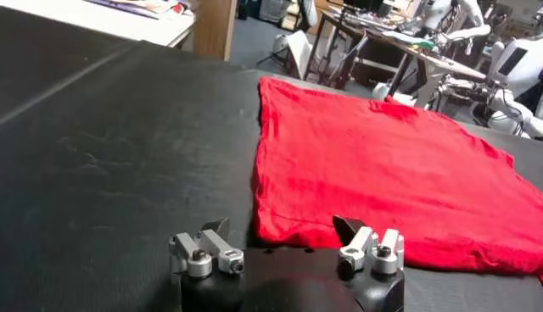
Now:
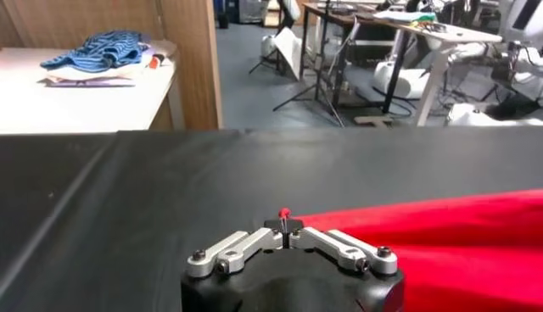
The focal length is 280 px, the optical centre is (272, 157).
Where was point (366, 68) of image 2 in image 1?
[366, 86]
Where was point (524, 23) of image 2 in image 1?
[509, 70]
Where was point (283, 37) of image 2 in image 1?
[296, 37]
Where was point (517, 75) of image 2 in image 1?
[493, 114]
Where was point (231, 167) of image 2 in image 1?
[229, 83]
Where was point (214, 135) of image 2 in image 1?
[219, 62]
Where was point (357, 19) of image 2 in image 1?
[366, 33]
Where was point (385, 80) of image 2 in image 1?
[381, 98]
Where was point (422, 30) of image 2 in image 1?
[419, 52]
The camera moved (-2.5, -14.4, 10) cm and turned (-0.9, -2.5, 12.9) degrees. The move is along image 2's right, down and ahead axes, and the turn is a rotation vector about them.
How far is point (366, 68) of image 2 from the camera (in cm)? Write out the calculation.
Match in image 1: (366, 86)
Lens distortion: small
Without the rotation = (366, 86) rotated by (0.9, 2.5, -12.9) degrees = (361, 59)
Disparity in y = 59 - 68 = -9 px, too small to triangulate
Estimated depth: about 352.7 cm
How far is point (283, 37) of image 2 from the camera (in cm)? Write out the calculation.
Match in image 1: (296, 37)
Lens distortion: small
Without the rotation = (296, 37) rotated by (0.9, 2.5, -12.9) degrees = (280, 28)
Disparity in y = 28 - 37 = -9 px, too small to triangulate
Estimated depth: about 301.4 cm
